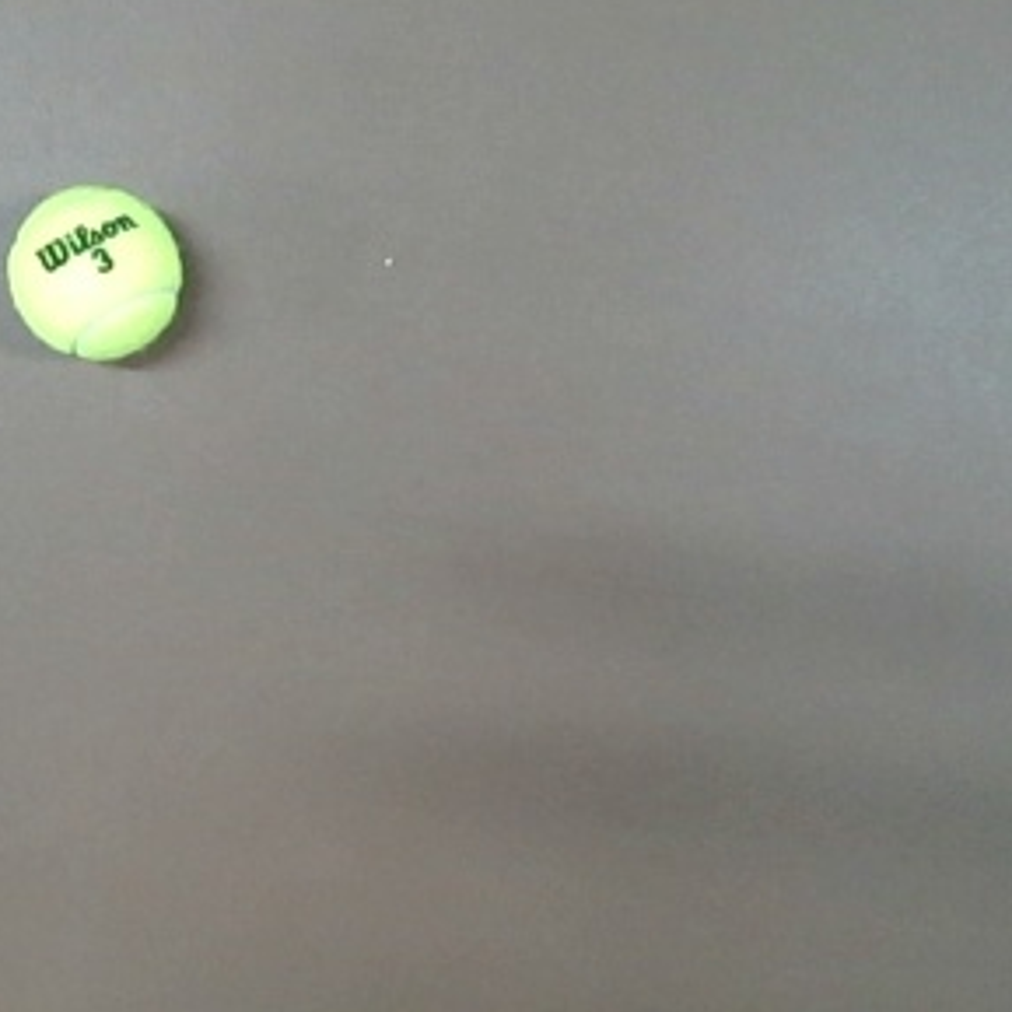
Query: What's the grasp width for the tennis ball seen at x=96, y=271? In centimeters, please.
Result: 6.7
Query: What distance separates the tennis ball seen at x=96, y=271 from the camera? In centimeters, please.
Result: 52.2
